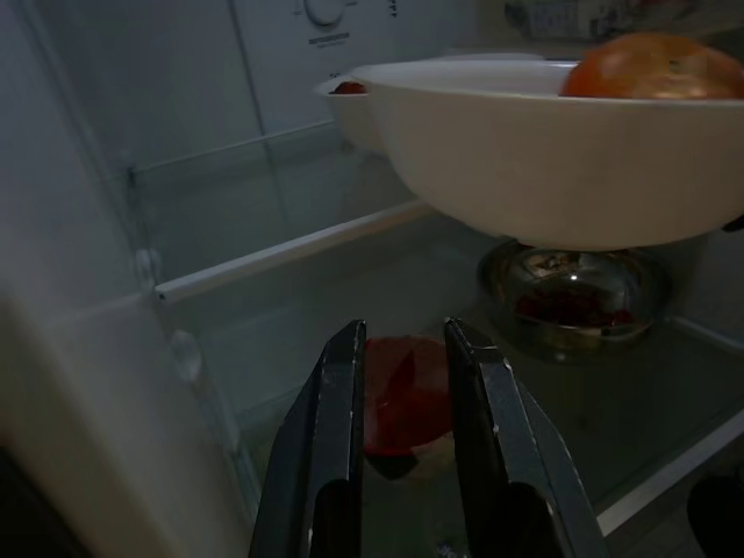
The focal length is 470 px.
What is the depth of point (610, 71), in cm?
19.0
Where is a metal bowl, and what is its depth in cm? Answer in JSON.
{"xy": [566, 307], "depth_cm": 47.4}
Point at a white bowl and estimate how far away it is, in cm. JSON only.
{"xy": [533, 165], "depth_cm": 15.0}
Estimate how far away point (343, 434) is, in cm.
7.2
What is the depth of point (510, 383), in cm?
8.0
